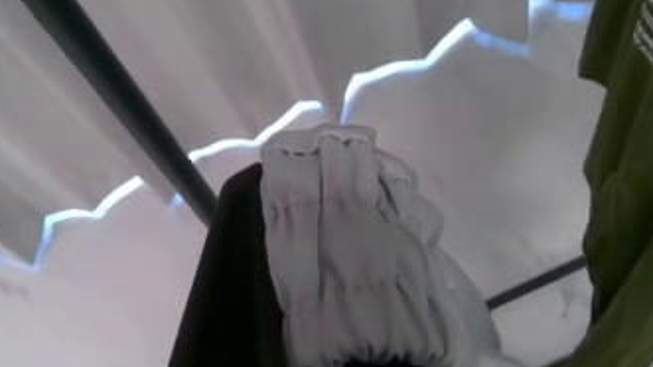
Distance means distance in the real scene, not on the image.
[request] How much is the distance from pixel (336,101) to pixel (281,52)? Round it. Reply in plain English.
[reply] Pixel (281,52) lies at a distance from pixel (336,101) of about 0.2m.
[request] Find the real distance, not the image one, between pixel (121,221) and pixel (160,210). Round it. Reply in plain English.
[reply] A string stretched from pixel (121,221) to pixel (160,210) would measure 0.1m.
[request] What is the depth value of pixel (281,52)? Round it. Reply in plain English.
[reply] The distance between the camera and pixel (281,52) comes out to 1.3m.
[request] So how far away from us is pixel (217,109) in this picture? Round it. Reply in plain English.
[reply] The z-distance from the camera to pixel (217,109) is 1.4m.
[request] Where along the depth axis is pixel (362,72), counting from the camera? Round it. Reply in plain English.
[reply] Along the camera's viewing axis, pixel (362,72) is 1.5m out.
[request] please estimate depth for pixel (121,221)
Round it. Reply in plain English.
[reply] Looking through the camera, pixel (121,221) is about 1.4m away.
